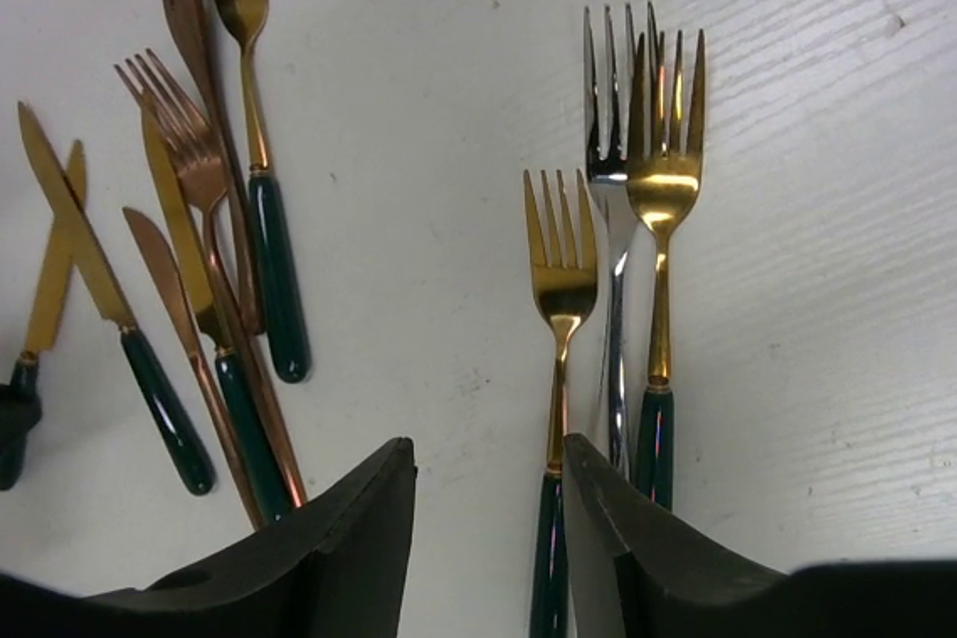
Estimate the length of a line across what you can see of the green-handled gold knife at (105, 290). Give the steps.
Physical size ~ 19.5 cm
Edge pixels: (18, 115), (206, 491)
Size in pixels = sqrt((206 - 18)**2 + (491 - 115)**2) = 420 px
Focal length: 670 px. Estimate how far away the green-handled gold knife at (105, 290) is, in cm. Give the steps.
Depth = focal length * physical size / size in pixels = 670 * 19.5 / 420 = 31.1 cm
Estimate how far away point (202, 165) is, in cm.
27.2
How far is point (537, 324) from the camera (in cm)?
24.1
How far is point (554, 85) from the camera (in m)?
0.222
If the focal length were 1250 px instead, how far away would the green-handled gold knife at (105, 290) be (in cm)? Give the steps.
Depth = focal length * physical size / size in pixels = 1250 * 19.5 / 420 = 58.0 cm
